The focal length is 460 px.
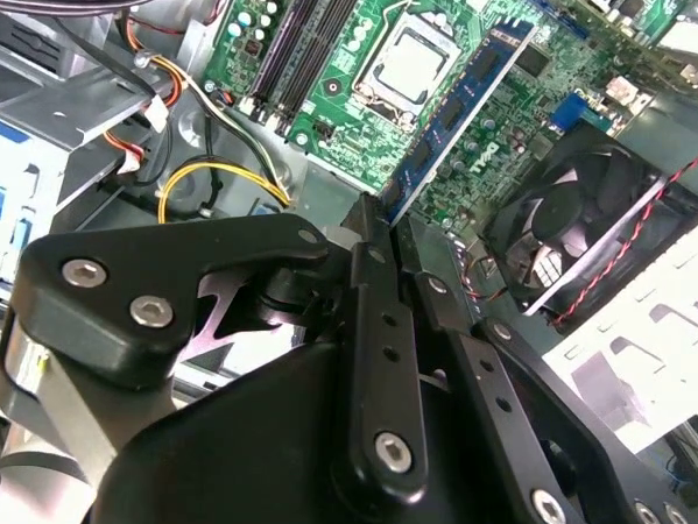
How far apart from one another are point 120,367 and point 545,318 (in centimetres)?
22.5

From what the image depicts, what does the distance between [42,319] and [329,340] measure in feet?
0.160

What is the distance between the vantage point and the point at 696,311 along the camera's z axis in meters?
0.422

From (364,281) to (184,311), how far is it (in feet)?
0.145

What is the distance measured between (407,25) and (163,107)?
159 mm

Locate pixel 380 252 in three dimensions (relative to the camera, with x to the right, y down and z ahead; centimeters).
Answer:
(0.9, -0.3, 12.8)

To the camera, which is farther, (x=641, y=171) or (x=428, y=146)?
(x=641, y=171)

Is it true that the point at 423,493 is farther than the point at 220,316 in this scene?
No

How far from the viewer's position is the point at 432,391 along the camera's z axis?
90 mm

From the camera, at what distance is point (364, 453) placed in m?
0.062

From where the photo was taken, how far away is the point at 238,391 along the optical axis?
0.071m

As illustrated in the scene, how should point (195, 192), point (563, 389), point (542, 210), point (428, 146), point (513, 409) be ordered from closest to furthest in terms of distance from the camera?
point (513, 409)
point (563, 389)
point (428, 146)
point (542, 210)
point (195, 192)

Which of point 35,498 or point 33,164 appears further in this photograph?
point 35,498

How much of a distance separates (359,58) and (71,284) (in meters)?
0.277

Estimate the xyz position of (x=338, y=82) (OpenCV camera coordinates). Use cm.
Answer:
(-0.7, -12.3, 31.2)

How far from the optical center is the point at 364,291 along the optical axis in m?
0.098

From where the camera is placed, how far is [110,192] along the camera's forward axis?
31.0 centimetres

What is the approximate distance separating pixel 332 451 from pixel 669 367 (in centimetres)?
50.9

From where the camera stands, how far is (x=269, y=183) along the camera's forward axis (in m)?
0.335

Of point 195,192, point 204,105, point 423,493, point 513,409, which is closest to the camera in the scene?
point 423,493

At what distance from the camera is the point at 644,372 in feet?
1.498

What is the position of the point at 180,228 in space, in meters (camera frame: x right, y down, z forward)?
(-0.034, -0.007, 0.093)

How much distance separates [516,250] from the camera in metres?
0.281
